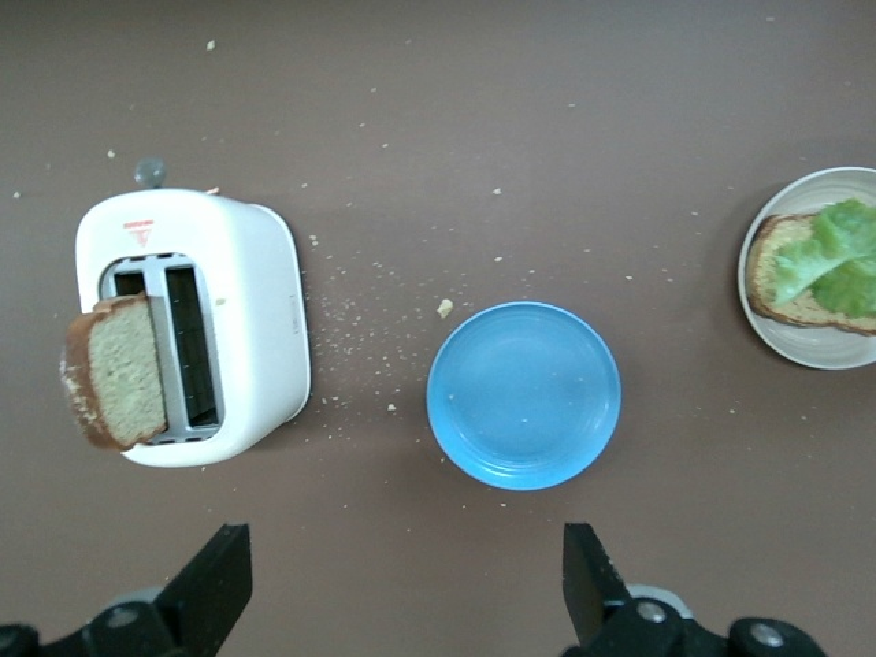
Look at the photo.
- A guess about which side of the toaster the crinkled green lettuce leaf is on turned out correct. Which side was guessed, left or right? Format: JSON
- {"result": "right"}
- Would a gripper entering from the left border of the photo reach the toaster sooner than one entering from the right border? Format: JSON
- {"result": "yes"}
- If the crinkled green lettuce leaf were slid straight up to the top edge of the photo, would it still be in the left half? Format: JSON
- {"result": "no"}
